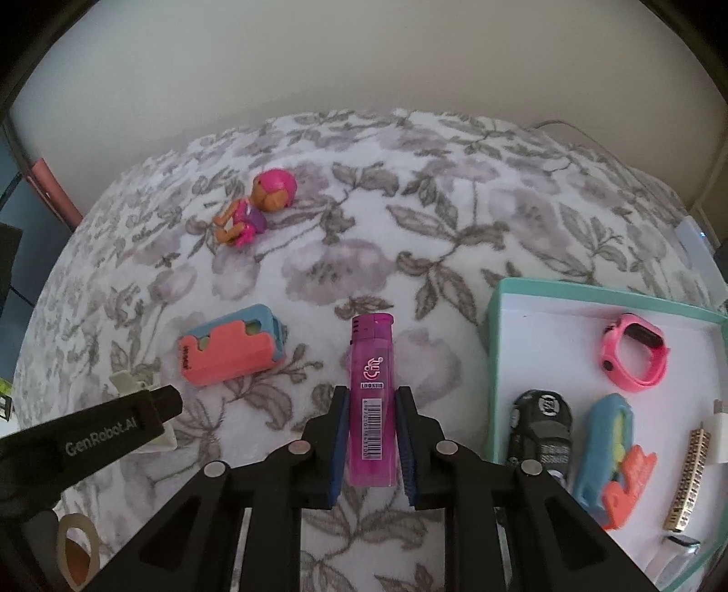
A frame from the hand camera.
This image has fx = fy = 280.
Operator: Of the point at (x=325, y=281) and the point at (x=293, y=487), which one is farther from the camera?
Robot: point at (x=325, y=281)
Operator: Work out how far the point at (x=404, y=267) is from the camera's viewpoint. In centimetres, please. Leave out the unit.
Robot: 18.5
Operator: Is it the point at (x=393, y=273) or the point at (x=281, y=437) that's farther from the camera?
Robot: point at (x=393, y=273)
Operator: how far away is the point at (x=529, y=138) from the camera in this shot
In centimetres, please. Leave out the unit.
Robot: 25.2
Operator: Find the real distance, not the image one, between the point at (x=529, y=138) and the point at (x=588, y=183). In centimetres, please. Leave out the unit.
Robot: 9.6
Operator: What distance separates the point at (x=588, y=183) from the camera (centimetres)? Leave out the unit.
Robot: 21.0
